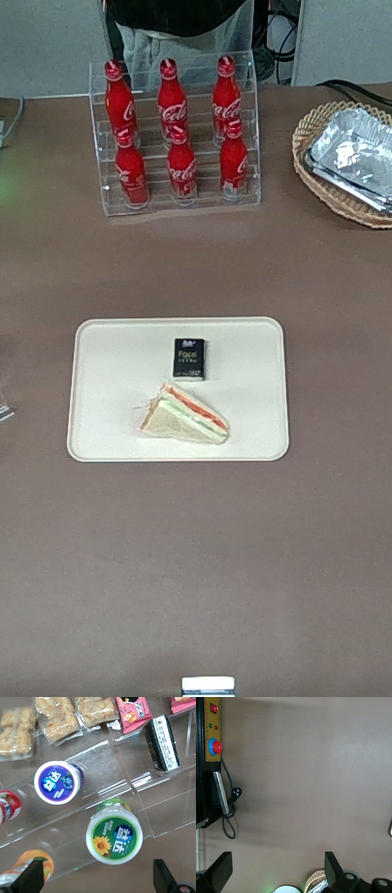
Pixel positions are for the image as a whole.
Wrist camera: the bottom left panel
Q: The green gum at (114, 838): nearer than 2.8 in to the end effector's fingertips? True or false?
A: true
